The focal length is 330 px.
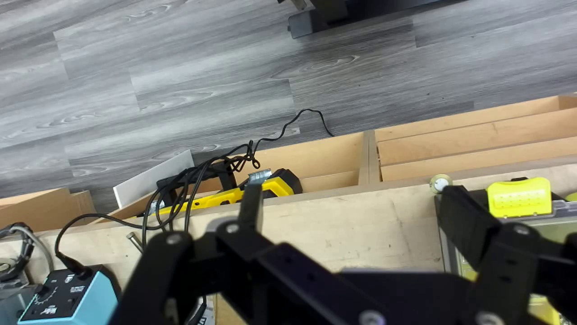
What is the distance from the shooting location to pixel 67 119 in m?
1.64

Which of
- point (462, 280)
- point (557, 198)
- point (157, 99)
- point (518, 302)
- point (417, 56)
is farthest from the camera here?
point (157, 99)

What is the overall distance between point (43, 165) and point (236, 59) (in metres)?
1.22

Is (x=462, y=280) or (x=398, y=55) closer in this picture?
(x=462, y=280)

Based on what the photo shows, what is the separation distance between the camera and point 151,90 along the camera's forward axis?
1489mm

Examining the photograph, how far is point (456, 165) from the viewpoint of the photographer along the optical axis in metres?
0.68

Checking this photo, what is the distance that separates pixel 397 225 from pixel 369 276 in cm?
35.7

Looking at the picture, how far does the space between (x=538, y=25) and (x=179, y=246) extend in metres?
1.44

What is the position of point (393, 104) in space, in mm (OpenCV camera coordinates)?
(395, -223, 1270)

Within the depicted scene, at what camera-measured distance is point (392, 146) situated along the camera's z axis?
103.0 cm

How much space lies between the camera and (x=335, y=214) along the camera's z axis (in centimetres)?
44.6

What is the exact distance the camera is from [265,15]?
1.30m

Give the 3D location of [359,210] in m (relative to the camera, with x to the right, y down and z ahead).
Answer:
(0.091, 0.062, 0.437)

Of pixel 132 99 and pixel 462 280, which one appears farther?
pixel 132 99

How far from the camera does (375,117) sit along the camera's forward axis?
4.241ft

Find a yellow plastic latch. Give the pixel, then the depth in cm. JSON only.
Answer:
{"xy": [519, 197], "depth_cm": 29.0}

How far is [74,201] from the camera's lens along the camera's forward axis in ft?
4.77

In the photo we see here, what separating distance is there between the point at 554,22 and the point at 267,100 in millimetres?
1045
